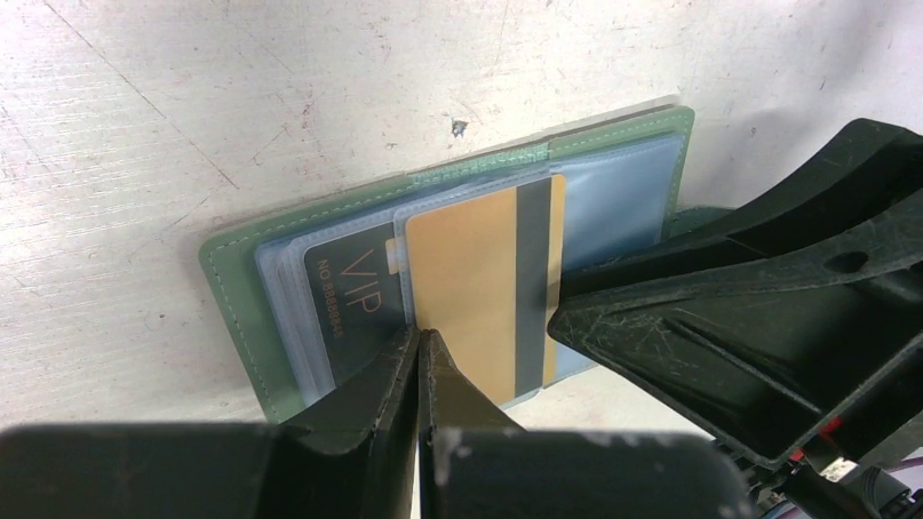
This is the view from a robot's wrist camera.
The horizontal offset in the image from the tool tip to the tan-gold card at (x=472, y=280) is 0.017 m right.
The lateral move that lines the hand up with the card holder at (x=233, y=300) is 0.047 m left.
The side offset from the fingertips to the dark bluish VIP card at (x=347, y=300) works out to 0.019 m left.
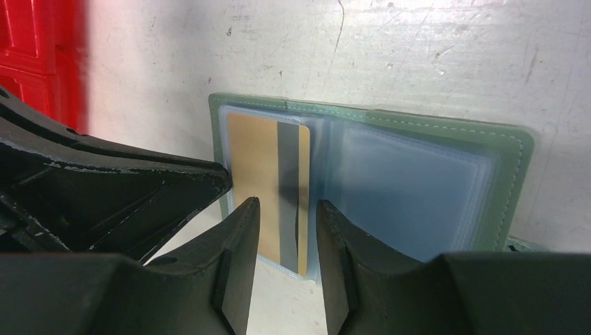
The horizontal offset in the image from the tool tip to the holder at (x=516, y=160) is 0.081 m right.
